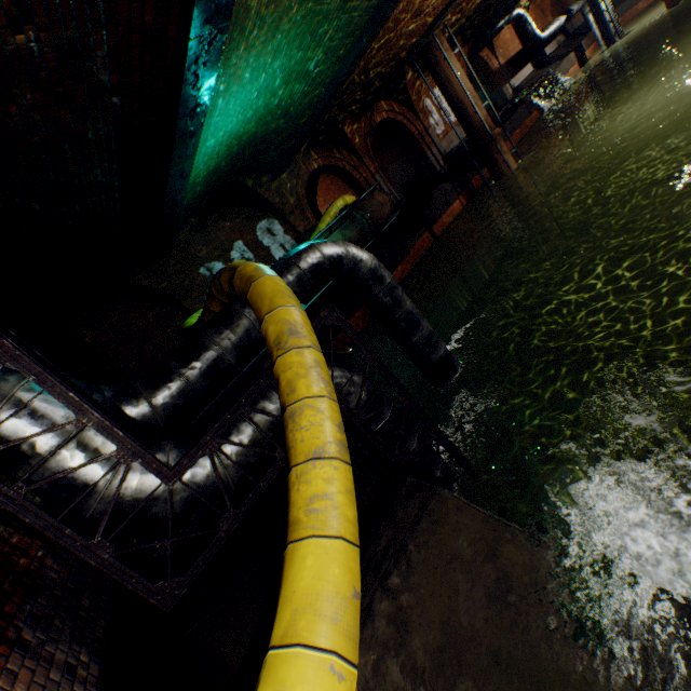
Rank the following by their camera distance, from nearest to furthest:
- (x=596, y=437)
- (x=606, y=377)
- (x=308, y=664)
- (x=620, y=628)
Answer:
(x=308, y=664) → (x=620, y=628) → (x=596, y=437) → (x=606, y=377)

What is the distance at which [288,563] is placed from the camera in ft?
5.67

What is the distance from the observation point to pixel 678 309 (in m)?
8.98

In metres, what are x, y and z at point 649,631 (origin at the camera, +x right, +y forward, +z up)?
(1.29, 1.47, -1.21)

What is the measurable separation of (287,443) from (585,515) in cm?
718

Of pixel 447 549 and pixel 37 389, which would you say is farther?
pixel 37 389

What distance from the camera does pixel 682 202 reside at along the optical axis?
12.2 meters

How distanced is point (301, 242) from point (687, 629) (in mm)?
13446

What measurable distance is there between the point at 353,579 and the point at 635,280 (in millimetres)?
13346

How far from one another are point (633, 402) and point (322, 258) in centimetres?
805

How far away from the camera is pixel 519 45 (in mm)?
24156

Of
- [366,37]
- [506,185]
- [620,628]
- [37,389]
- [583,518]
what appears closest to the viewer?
[620,628]

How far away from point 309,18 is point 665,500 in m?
10.4

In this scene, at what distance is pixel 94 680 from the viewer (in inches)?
97.0

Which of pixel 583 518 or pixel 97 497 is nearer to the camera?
pixel 97 497

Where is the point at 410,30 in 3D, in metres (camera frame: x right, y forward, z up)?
(1.93, 10.20, 9.29)

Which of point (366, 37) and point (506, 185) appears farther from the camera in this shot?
point (506, 185)

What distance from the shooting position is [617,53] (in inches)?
869

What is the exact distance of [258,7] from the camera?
453cm

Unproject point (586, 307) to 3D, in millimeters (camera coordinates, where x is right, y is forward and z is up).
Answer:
(8005, 11461, 1271)

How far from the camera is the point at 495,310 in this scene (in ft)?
46.1

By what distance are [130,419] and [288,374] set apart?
197 cm

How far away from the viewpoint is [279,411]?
124 inches
